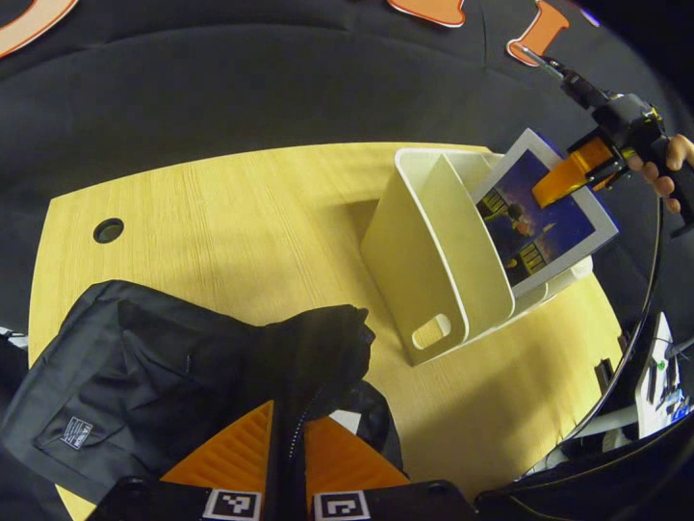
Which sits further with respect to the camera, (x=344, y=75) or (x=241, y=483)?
(x=344, y=75)

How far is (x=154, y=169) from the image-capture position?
47.5 centimetres

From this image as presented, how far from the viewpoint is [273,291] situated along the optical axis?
1.345 feet

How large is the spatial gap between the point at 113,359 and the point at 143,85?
0.426 m

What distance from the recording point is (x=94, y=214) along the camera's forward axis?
411mm

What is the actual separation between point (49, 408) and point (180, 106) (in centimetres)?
50.9

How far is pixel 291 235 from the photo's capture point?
18.57 inches

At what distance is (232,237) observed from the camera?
44.6 cm

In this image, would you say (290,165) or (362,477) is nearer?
(362,477)

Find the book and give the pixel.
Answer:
(546,220)

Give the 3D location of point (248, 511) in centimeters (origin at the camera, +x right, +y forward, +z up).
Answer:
(-2.0, 4.9, -7.1)

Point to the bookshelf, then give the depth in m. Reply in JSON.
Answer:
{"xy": [425, 263], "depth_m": 0.332}

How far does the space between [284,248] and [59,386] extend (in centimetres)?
37.5

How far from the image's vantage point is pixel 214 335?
0.319 m

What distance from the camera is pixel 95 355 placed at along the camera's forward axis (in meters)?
0.233

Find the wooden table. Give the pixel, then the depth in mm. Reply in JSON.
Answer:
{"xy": [223, 215], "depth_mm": 467}

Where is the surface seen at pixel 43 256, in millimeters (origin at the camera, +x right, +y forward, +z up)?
(-512, 336, 25)

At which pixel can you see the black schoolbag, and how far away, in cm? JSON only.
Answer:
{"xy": [166, 374], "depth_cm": 26.8}

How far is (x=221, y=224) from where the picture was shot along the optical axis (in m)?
0.455

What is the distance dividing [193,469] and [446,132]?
0.795 meters

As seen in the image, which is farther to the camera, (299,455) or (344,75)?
(344,75)
